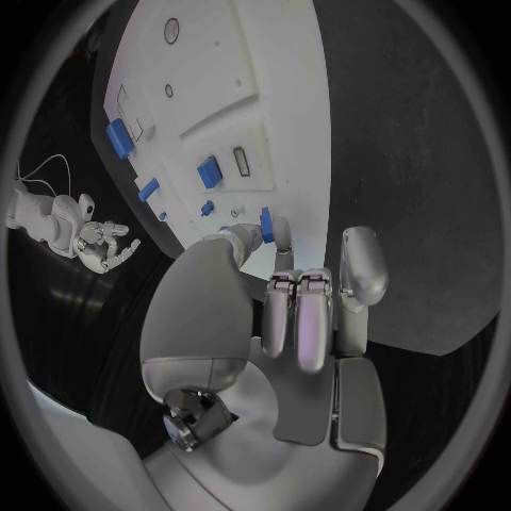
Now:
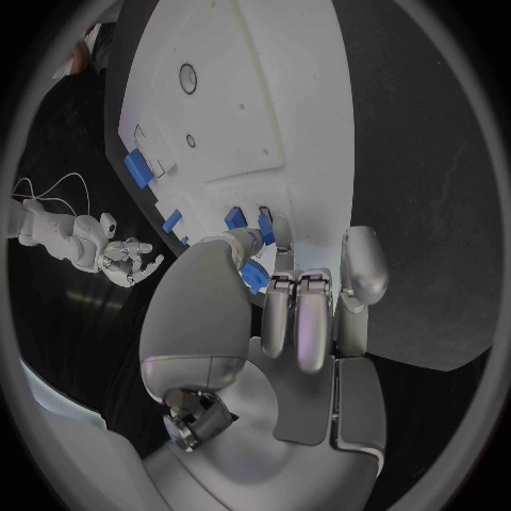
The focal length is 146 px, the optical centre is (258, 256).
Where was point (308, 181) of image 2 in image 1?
[283, 111]
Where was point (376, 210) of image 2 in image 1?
[359, 139]
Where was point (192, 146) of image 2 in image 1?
[169, 96]
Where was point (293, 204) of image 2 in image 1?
[269, 143]
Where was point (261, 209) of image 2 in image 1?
[235, 151]
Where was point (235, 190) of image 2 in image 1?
[210, 137]
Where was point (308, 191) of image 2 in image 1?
[284, 122]
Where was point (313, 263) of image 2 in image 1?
[295, 219]
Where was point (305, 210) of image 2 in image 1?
[282, 147]
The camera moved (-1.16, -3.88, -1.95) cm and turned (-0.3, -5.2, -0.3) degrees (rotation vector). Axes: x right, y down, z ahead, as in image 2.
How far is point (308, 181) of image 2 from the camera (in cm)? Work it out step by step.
In image 1: (283, 111)
Lens distortion: too large to triangulate
Depth ≈ 10.1 cm
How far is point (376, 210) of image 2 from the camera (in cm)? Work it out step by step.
In image 1: (359, 139)
Lens distortion: too large to triangulate
Depth ≈ 8.8 cm
